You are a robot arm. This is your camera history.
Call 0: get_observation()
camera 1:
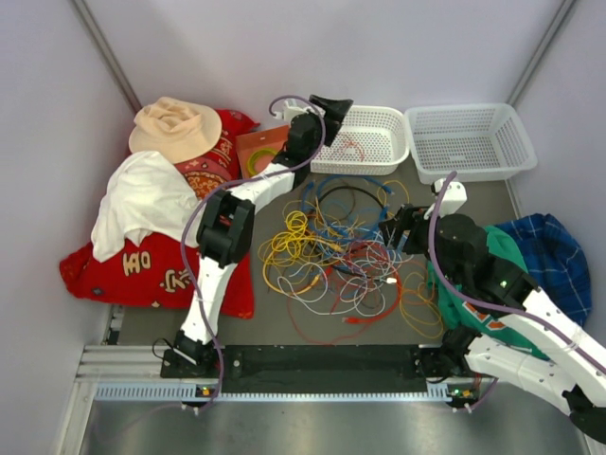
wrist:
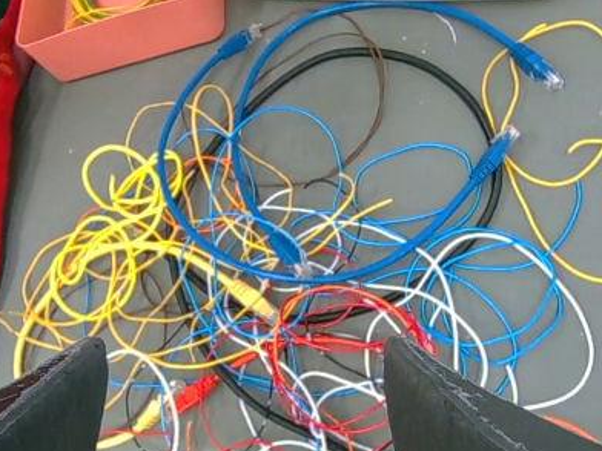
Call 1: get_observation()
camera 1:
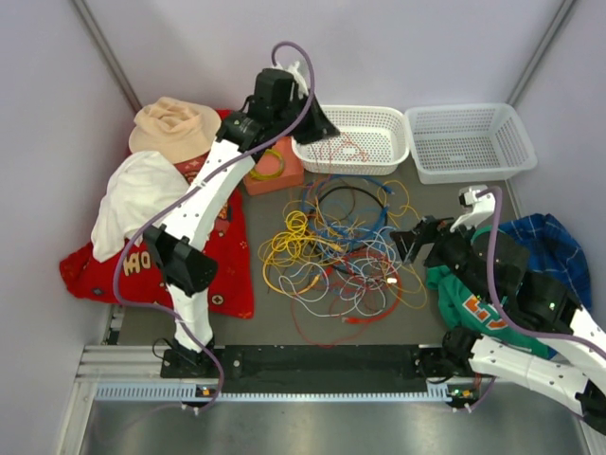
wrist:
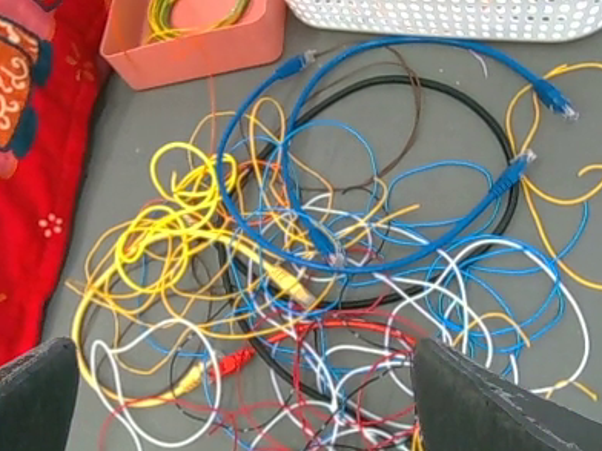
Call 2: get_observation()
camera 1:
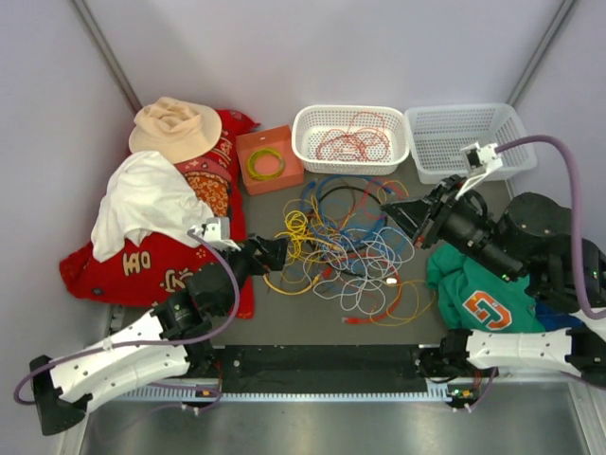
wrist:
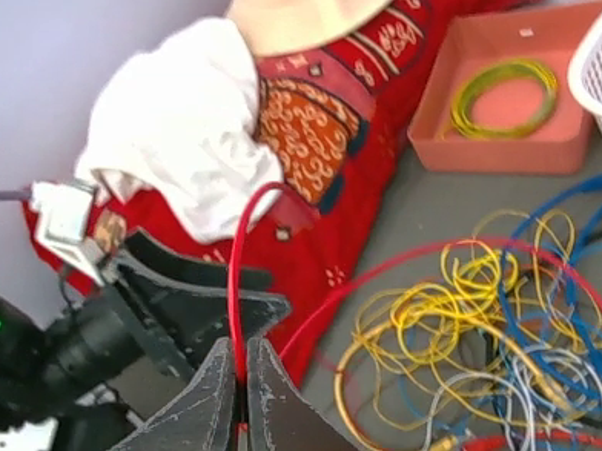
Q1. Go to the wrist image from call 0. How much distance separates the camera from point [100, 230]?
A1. Depth: 49.3cm.

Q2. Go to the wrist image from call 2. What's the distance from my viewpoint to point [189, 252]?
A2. Depth: 66.9cm.

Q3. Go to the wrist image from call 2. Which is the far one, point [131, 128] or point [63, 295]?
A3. Point [63, 295] lies farther out.

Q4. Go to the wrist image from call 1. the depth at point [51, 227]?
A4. Roughly 57.7cm.

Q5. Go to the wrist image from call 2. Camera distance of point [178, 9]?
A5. The camera is 89.2cm from point [178, 9].

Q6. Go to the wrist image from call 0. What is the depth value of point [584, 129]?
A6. 41.9cm or so.

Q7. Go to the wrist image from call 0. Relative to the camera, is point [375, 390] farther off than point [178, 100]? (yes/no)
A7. no

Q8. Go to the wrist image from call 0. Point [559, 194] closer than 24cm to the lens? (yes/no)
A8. no

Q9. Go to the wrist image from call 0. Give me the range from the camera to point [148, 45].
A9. The camera is 54.0cm from point [148, 45].

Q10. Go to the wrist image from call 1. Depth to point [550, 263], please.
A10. It's 44.3cm away.

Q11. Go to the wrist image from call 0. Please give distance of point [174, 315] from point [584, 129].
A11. About 31.4cm apart.

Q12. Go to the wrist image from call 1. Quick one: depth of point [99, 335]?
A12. Roughly 53.3cm from the viewpoint.

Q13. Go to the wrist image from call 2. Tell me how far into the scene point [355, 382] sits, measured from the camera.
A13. Looks like 63.6cm.

